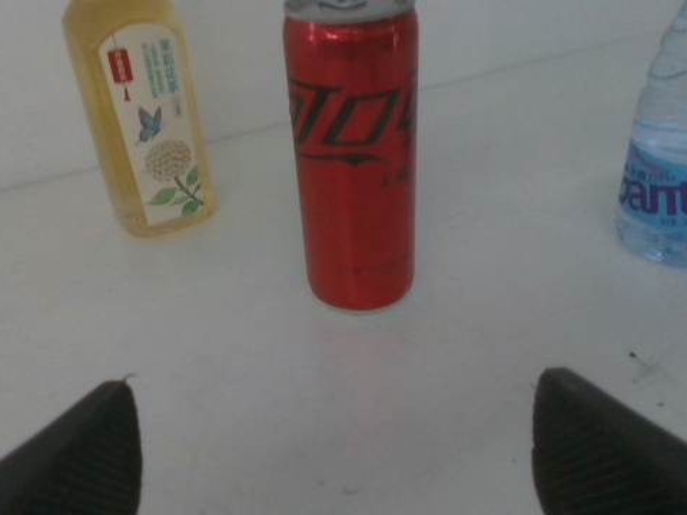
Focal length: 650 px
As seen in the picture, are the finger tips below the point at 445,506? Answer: no
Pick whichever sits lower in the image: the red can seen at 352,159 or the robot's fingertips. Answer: the robot's fingertips
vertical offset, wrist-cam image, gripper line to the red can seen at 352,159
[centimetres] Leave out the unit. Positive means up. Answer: 0.8
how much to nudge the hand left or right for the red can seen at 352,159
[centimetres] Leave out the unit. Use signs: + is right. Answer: 1.3
